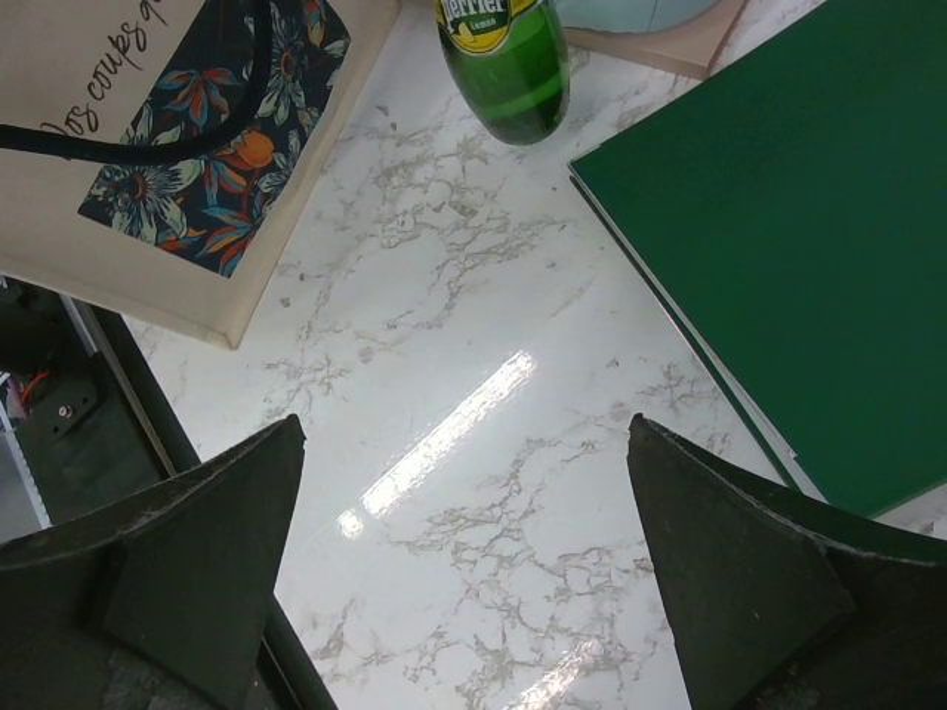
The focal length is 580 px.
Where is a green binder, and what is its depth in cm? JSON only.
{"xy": [777, 200], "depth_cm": 33.7}
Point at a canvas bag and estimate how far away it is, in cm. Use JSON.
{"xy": [172, 243], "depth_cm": 42.4}
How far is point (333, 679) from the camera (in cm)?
40.2
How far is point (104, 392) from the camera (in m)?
0.521
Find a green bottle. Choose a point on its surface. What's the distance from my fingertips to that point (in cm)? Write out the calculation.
Where the fingertips would meet: at (463, 437), depth ≈ 14.9 cm
Green bottle: at (505, 45), depth ≈ 30.7 cm
Forward = object depth - fingertip depth = 30.7 - 14.9 = 15.8 cm
Right of the fingertips ≈ 2.0 cm
Down from the fingertips ≈ -18.7 cm
Straight-line distance = √(forward² + right² + down²) = √(15.8² + 2.0² + (-18.7)²) = 24.6 cm
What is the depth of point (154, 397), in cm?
51.2
